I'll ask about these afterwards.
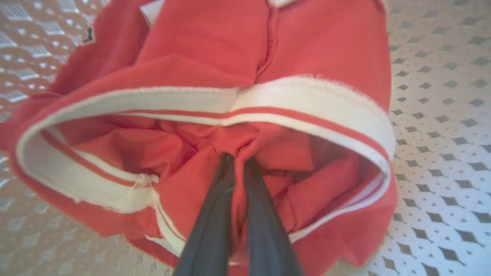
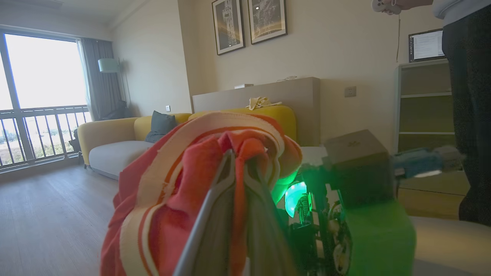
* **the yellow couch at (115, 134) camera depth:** 2376 mm
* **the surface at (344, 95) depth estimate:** 1540 mm
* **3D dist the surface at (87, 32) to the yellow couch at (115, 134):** 1729 mm
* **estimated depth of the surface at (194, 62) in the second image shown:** 2285 mm
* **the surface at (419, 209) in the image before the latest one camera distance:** 116 mm
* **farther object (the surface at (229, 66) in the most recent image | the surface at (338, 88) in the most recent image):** the surface at (229, 66) in the most recent image
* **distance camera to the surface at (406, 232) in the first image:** 115 mm
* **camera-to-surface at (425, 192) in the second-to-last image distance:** 119 mm
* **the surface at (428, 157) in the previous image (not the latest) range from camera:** 127 mm
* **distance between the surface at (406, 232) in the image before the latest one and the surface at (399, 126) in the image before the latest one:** 82 mm
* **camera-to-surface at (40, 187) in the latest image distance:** 1886 mm
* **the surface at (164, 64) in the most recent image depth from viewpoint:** 2406 mm
